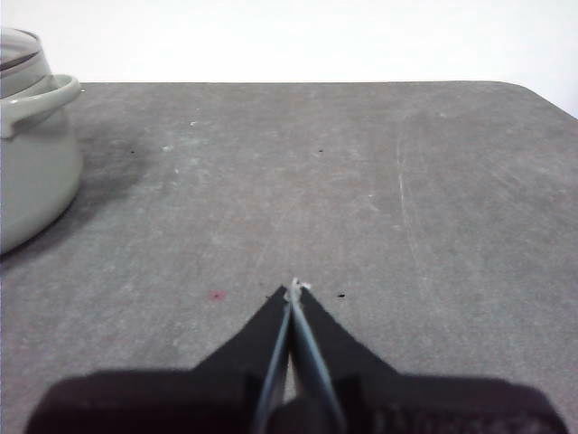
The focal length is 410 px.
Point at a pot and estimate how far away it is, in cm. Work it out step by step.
Pixel: (41, 153)
Opposite edges: (41, 46), (41, 230)
Size in pixels = 230 - 46 = 184 px
Physical size ~ 14.6 cm
Distance = focal length * physical size / size in pixels = 410 * 14.6 / 184 = 32.5 cm
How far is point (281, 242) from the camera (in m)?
0.340
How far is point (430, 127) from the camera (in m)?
0.551
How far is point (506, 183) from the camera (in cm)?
42.3
